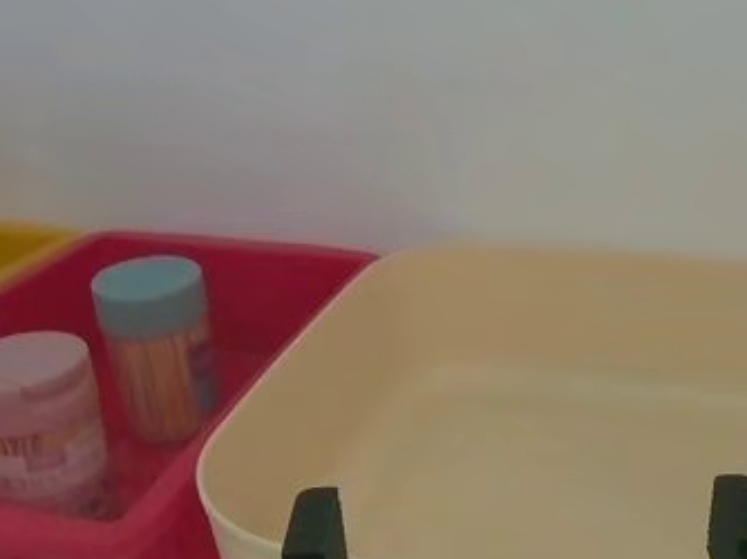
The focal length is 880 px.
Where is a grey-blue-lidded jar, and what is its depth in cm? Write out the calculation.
Pixel: (150, 298)
Endpoints: (142, 257), (178, 439)
Size in pixels = √((178 - 142)² + (439 - 257)²) = 186 px
True size ≈ 8.4 cm
Distance from the camera = focal length × true size / size in pixels = 880 × 8.4 / 186 = 39.7 cm
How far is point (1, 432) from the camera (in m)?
0.307
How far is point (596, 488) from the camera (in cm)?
36.2
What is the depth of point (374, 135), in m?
0.443
